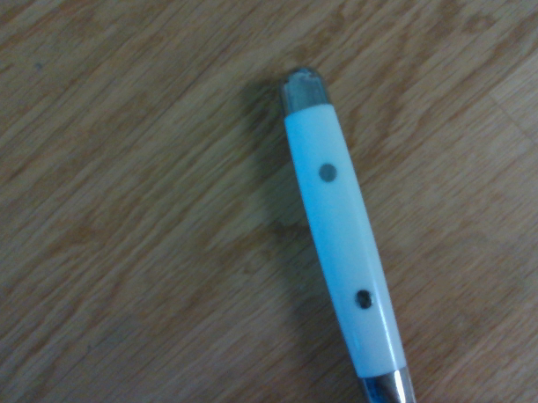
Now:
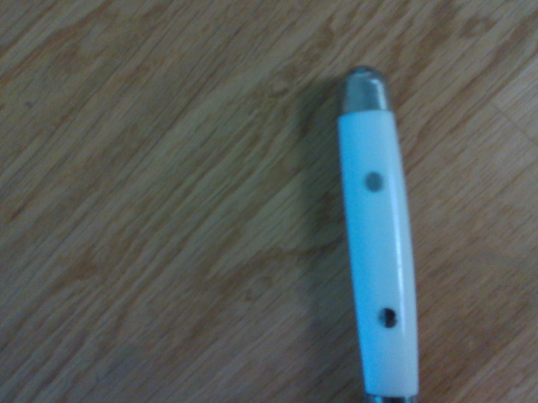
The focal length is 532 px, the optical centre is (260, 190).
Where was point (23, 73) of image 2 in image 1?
[33, 35]
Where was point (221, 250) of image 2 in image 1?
[222, 221]
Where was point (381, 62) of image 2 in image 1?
[388, 50]
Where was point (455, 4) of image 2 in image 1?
[460, 1]
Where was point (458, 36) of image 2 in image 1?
[461, 31]
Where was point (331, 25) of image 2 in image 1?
[342, 12]
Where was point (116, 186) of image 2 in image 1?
[121, 153]
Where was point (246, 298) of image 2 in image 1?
[245, 270]
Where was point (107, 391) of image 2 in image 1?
[98, 356]
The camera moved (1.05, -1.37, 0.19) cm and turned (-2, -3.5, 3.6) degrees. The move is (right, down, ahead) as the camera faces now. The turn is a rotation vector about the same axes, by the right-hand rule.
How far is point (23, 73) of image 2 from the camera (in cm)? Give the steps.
Same point in image 1: (33, 35)
Lens distortion: small
Corrected for the turn = (33, 35) rotated by (2, 3.5, -3.6) degrees = (59, 32)
Shift in y = 32 - 73 = -41 px
Pixels from centre = 32 - 190 = -158 px
Depth = (focal length * move down - pixels from centre * move ahead) / shift = (532 * (-1.37) - (-158) * 0.19) / (-41) = (-728.84 - (-30.02)) / (-41) = -698.82 / (-41) = 17.0 cm
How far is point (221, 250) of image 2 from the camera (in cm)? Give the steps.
Same point in image 1: (222, 221)
Lens distortion: small
Corrected for the turn = (222, 221) rotated by (2, 3.5, -3.6) degrees = (256, 204)
Shift in y = 204 - 250 = -46 px
Pixels from centre = 204 - 190 = 14 px
Depth = (focal length * move down - pixels from centre * move ahead) / shift = (532 * (-1.37) - 14 * 0.19) / (-46) = (-728.84 - 2.66) / (-46) = -731.5 / (-46) = 15.9 cm
